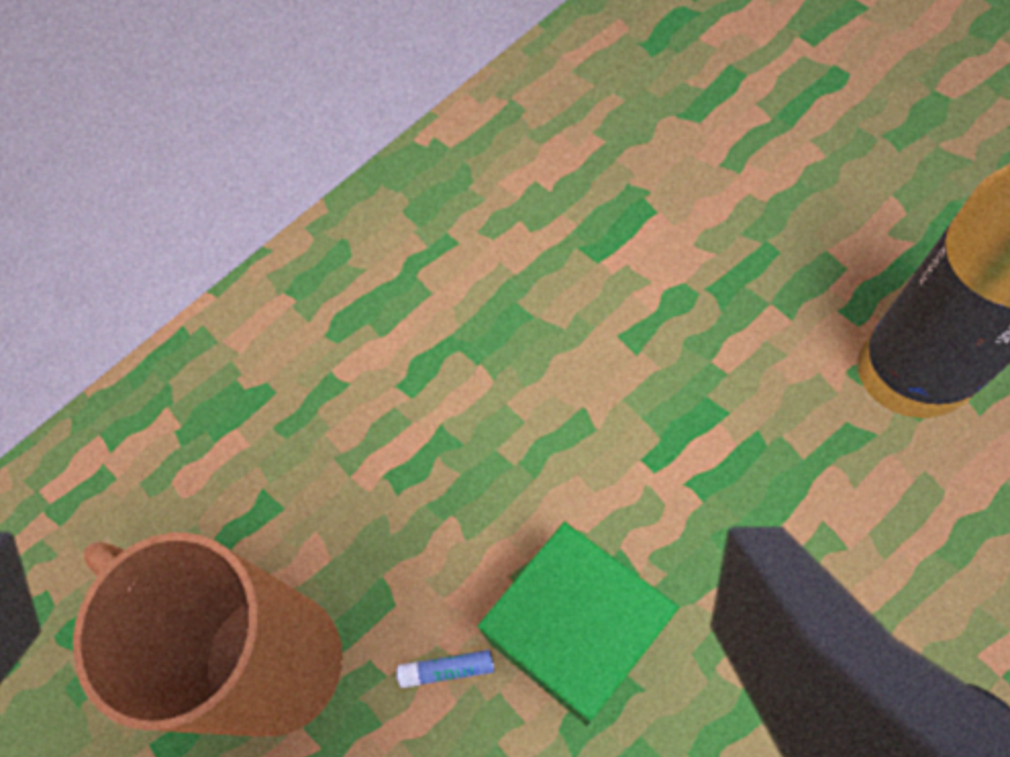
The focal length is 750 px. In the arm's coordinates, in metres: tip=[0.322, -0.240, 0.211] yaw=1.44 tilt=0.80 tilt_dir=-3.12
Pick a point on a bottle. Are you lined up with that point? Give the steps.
Bottle: at (986, 284)
Spot straight below the gripper: (504, 698)
Gap right in the picture ≈ 0.185 m
Gap up in the picture ≈ 0.135 m
Picture right, in the arm's axes = (cos(yaw), sin(yaw)) = (cos(1.44), sin(1.44)) = (0.130, 0.991)
Picture up, in the arm's axes = (-sin(yaw), cos(yaw)) = (-0.991, 0.130)
Move = gap right × picture right + gap up × picture up = 0.185 × (0.130, 0.991) + 0.135 × (-0.991, 0.130) = (-0.110, 0.201) m
Target = tip + move = (0.322, -0.240) + (-0.110, 0.201) = (0.212, -0.039) m
Length of the move = √((-0.110)² + 0.201²) = 0.229 m
Lined up (within 0.02 m)? 0.229 ≥ 0.02, so no
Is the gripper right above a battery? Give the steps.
Battery: at (445, 668)
Spot straight below the gripper: (504, 698)
Gap right in the picture ≈ -0.025 m
Gap up in the picture ≈ 0.014 m
Picture right, in the arm's axes = (cos(yaw), sin(yaw)) = (cos(1.44), sin(1.44)) = (0.130, 0.991)
Picture up, in the arm's axes = (-sin(yaw), cos(yaw)) = (-0.991, 0.130)
Move = gap right × picture right + gap up × picture up = -0.025 × (0.130, 0.991) + 0.014 × (-0.991, 0.130) = (-0.017, -0.023) m
Target = tip + move = (0.322, -0.240) + (-0.017, -0.023) = (0.305, -0.263) m
Length of the move = √((-0.017)² + (-0.023)²) = 0.029 m
Lined up (within 0.02 m)? 0.029 ≥ 0.02, so no
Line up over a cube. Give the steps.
Cube: at (576, 621)
Spot straight below the gripper: (504, 698)
Gap right in the picture ≈ 0.034 m
Gap up in the picture ≈ 0.026 m
Picture right, in the arm's axes = (cos(yaw), sin(yaw)) = (cos(1.44), sin(1.44)) = (0.130, 0.991)
Picture up, in the arm's axes = (-sin(yaw), cos(yaw)) = (-0.991, 0.130)
Move = gap right × picture right + gap up × picture up = 0.034 × (0.130, 0.991) + 0.026 × (-0.991, 0.130) = (-0.021, 0.037) m
Target = tip + move = (0.322, -0.240) + (-0.021, 0.037) = (0.301, -0.203) m
Length of the move = √((-0.021)² + 0.037²) = 0.043 m
Lined up before the move (within 0.02 m)? 0.043 ≥ 0.02, so no
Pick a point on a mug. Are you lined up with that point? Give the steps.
Mug: at (194, 637)
Spot straight below the gripper: (504, 698)
Gap right in the picture ≈ -0.144 m
Gap up in the picture ≈ 0.028 m
Picture right, in the arm's axes = (cos(yaw), sin(yaw)) = (cos(1.44), sin(1.44)) = (0.130, 0.991)
Picture up, in the arm's axes = (-sin(yaw), cos(yaw)) = (-0.991, 0.130)
Move = gap right × picture right + gap up × picture up = -0.144 × (0.130, 0.991) + 0.028 × (-0.991, 0.130) = (-0.046, -0.139) m
Target = tip + move = (0.322, -0.240) + (-0.046, -0.139) = (0.276, -0.379) m
Length of the move = √((-0.046)² + (-0.139)²) = 0.146 m
Lined up (within 0.02 m)? 0.146 ≥ 0.02, so no
